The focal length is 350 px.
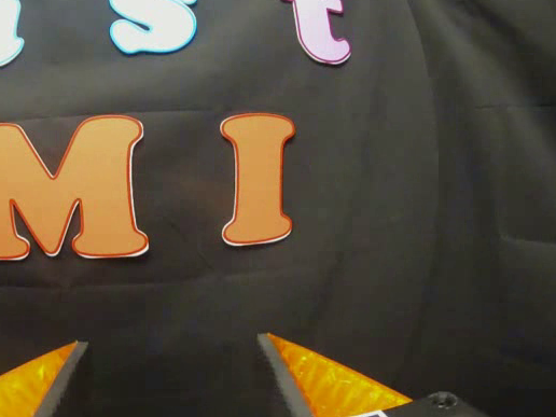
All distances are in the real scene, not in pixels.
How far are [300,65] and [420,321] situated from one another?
0.90 m

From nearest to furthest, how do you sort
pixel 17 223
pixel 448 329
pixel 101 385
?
pixel 17 223 → pixel 101 385 → pixel 448 329

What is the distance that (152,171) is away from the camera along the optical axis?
2.082 feet

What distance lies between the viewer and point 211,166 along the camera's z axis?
68.5cm

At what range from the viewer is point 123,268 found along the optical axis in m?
0.64

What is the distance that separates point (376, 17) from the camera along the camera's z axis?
2.744 feet

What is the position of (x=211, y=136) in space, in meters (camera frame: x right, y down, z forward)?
(-0.129, -0.166, 0.676)

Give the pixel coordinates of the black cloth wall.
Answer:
(509, 160)

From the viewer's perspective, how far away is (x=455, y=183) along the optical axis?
0.91 metres

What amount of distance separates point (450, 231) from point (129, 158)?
87.6 cm

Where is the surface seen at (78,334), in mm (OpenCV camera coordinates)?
(-408, 325, 613)

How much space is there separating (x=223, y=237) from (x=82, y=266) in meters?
0.30

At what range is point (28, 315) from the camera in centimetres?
56.3

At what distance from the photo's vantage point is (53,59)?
1.685 feet

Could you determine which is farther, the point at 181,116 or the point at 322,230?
the point at 322,230

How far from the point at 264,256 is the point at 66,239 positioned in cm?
42.4

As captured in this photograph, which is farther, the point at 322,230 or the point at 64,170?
the point at 322,230

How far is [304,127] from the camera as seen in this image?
76.3cm
